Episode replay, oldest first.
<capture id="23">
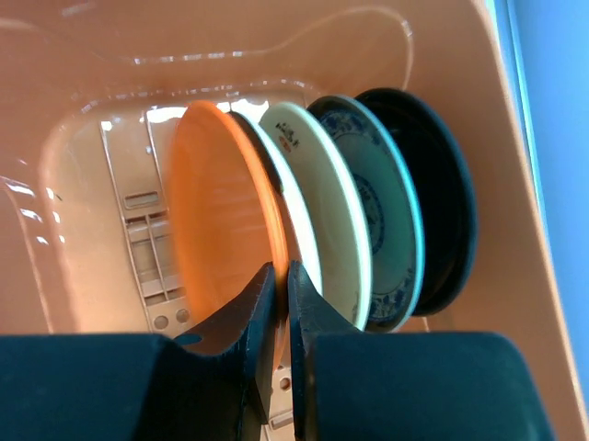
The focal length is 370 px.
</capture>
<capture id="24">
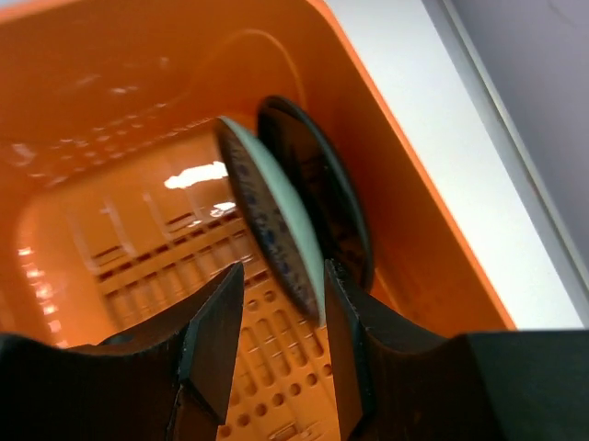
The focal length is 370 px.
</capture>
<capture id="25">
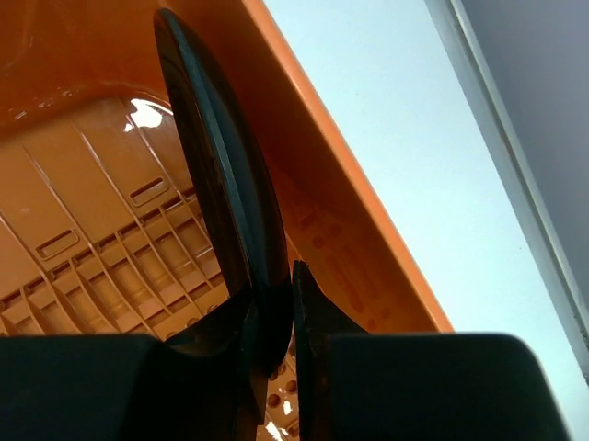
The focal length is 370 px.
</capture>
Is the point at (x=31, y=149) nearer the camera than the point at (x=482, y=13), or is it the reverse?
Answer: The point at (x=31, y=149) is in front.
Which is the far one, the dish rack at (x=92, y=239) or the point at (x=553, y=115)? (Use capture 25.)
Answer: It's the point at (x=553, y=115).
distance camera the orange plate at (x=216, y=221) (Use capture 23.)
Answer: Roughly 8.8 in from the viewpoint.
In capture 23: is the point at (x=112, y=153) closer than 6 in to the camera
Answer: no
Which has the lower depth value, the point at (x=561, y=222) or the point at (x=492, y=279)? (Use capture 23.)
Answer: Looks like the point at (x=492, y=279).
